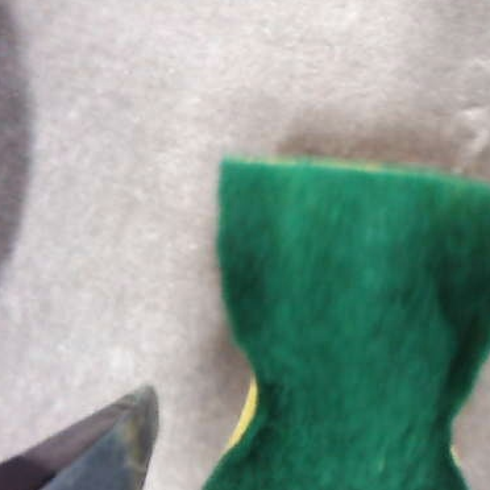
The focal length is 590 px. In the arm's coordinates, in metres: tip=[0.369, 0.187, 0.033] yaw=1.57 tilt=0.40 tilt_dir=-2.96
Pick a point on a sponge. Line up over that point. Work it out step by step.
Sponge: pixel (372, 278)
Where the gripper would land: (339, 386)
Error right in the picture ≈ 0.009 m
Error up in the picture ≈ 0.027 m
Picture right, in the arm's axes = (cos(yaw), sin(yaw)) = (cos(1.57), sin(1.57)) = (0.001, 1.000)
Picture up, in the arm's axes = (-sin(yaw), cos(yaw)) = (-1.000, 0.001)
Move = error right × picture right + error up × picture up = 0.009 × (0.001, 1.000) + 0.027 × (-1.000, 0.001) = (-0.027, 0.009) m
Target = tip + move = (0.369, 0.187) + (-0.027, 0.009) = (0.342, 0.196) m
Length of the move = √((-0.027)² + 0.009²) = 0.028 m
Already lined up (within 0.02 m)? 0.028 ≥ 0.02, so no
